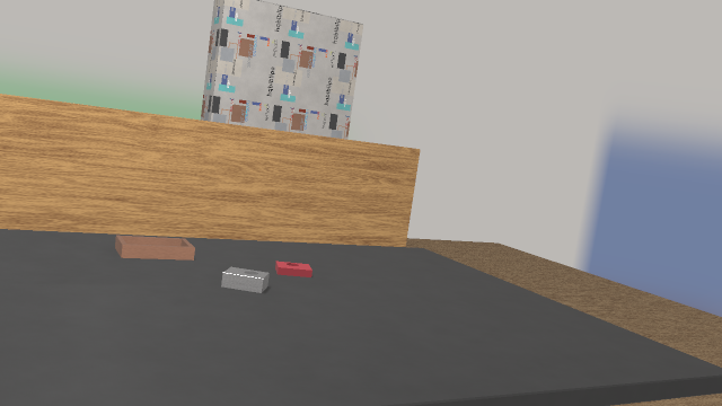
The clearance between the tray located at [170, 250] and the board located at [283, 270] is 15.6 centimetres.
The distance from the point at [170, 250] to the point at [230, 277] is 20.4 centimetres.
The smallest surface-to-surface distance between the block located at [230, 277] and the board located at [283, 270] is 10.0 centimetres.
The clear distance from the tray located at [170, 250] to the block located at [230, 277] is 14.8 centimetres.
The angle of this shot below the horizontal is 6°.
